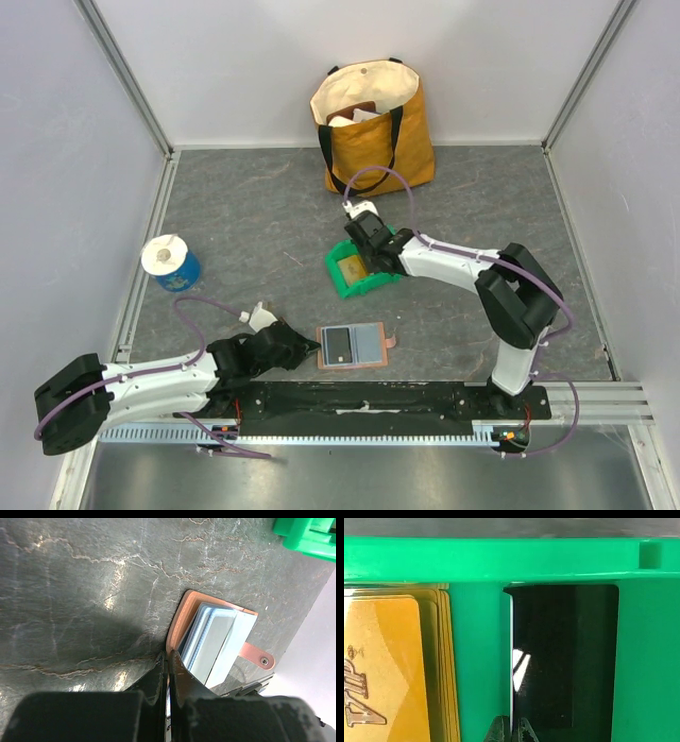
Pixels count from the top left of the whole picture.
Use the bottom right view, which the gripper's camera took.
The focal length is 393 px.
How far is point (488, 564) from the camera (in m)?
0.10
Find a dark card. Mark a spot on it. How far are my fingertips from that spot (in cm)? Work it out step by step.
Where the fingertips would meet: at (510, 726), depth ≈ 14.9 cm
Dark card: at (563, 664), depth ≈ 17.7 cm
Forward = object depth - fingertip depth = 17.7 - 14.9 = 2.8 cm
Right of the fingertips ≈ 2.3 cm
Down from the fingertips ≈ -2.5 cm
Total distance = √(forward² + right² + down²) = √(2.8² + 2.3² + (-2.5)²) = 4.4 cm
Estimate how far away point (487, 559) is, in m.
0.10
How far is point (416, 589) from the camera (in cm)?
14.1
